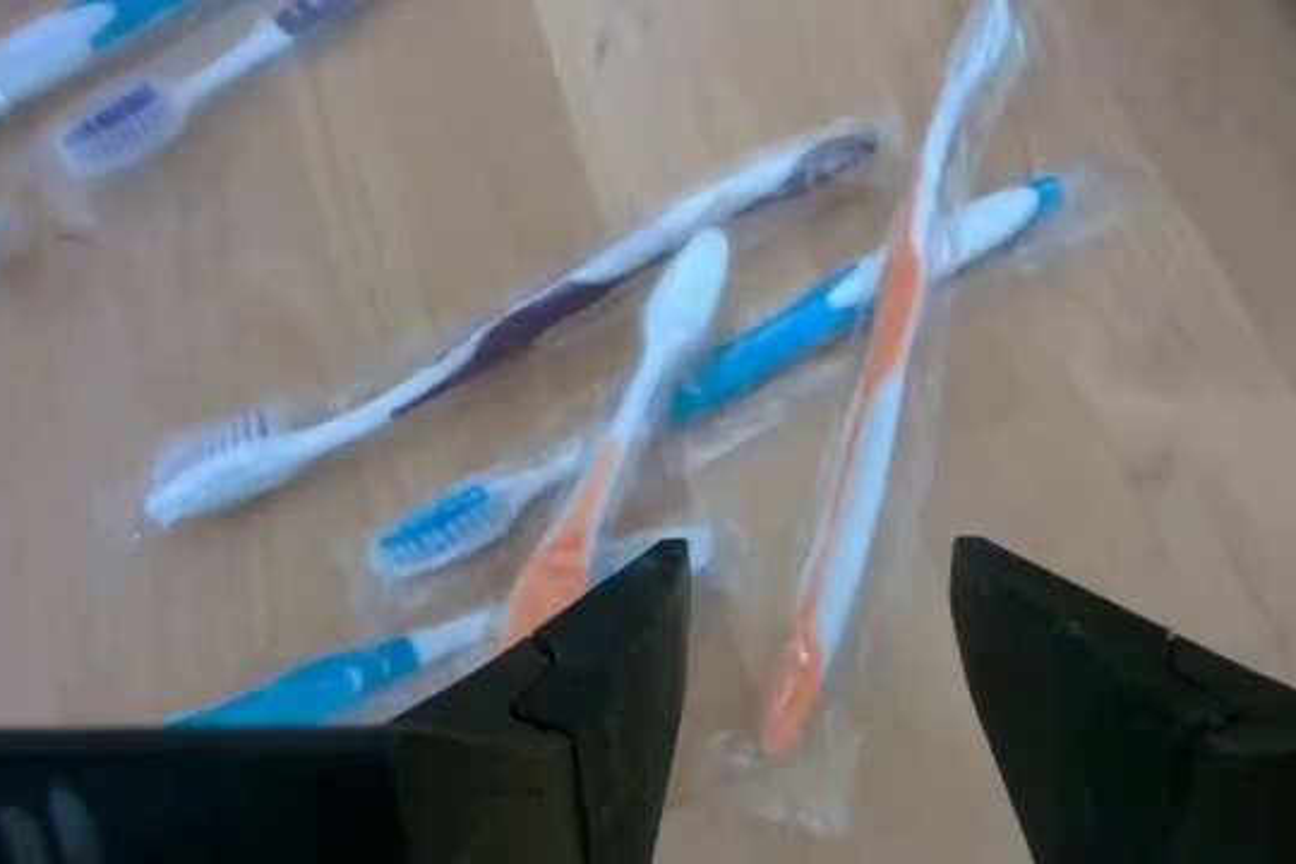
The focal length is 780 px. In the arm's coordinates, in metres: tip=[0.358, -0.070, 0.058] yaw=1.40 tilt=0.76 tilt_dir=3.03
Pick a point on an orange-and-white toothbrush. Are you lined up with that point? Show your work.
Orange-and-white toothbrush: pixel (987, 39)
Where the gripper would land if lowered vertically: (809, 629)
Error right in the image ≈ 0.052 m
Error up in the image ≈ 0.152 m
Image right, in the arm's axes = (cos(yaw), sin(yaw)) = (cos(1.40), sin(1.40)) = (0.170, 0.985)
Image up, in the arm's axes = (-sin(yaw), cos(yaw)) = (-0.985, 0.170)
Move = error right * image right + error up * image up = 0.052 * (0.170, 0.985) + 0.152 * (-0.985, 0.170) = (-0.141, 0.077) m
Target = tip + move = (0.358, -0.070) + (-0.141, 0.077) = (0.217, 0.007) m
Distance to move = sqrt((-0.141)^2 + 0.077^2) = 0.161 m
Lined up (within 0.02 m)? 0.161 >= 0.02, so no
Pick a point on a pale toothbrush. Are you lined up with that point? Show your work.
Pale toothbrush: pixel (246, 454)
Where the gripper would land if lowered vertically: (809, 629)
Error right in the image ≈ -0.126 m
Error up in the image ≈ 0.037 m
Image right, in the arm's axes = (cos(yaw), sin(yaw)) = (cos(1.40), sin(1.40)) = (0.170, 0.985)
Image up, in the arm's axes = (-sin(yaw), cos(yaw)) = (-0.985, 0.170)
Move = error right * image right + error up * image up = -0.126 * (0.170, 0.985) + 0.037 * (-0.985, 0.170) = (-0.058, -0.118) m
Target = tip + move = (0.358, -0.070) + (-0.058, -0.118) = (0.300, -0.188) m
Distance to move = sqrt((-0.058)^2 + (-0.118)^2) = 0.131 m
Lined up (within 0.02 m)? 0.131 >= 0.02, so no
